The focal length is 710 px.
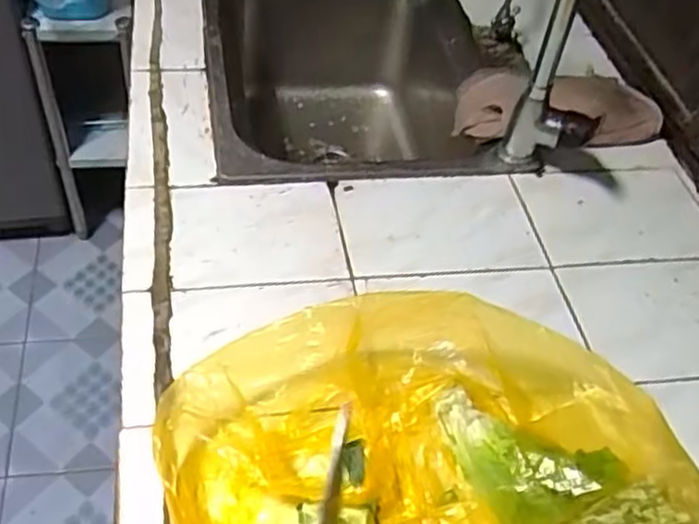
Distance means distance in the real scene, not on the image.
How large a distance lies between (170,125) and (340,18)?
1.422 feet

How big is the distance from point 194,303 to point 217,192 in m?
0.151

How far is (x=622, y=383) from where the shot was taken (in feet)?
2.042

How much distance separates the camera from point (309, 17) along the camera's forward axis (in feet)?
3.809

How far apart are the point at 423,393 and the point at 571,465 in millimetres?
132

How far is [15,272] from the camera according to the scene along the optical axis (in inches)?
59.64

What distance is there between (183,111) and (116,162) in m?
0.638

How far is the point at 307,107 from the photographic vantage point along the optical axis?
123.0 centimetres

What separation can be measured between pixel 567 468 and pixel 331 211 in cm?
37.8

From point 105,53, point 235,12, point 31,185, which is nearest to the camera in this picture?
point 235,12

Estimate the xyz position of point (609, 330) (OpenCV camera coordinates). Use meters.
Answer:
(0.267, 0.071, 0.755)

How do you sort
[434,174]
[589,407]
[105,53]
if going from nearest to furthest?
[589,407] < [434,174] < [105,53]

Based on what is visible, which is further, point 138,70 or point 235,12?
point 235,12

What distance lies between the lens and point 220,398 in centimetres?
56.1

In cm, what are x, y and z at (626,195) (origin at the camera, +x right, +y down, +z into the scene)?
(33.2, -8.1, 88.6)

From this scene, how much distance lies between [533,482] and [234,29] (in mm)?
842

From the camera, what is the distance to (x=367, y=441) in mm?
611

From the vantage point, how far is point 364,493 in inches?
21.48

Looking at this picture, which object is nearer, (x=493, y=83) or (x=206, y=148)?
(x=206, y=148)

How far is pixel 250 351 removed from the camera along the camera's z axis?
57.9cm

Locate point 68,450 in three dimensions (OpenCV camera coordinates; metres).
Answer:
(-0.523, 0.352, 1.298)

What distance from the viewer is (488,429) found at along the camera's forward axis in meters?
0.615

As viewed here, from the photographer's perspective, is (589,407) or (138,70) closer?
(589,407)
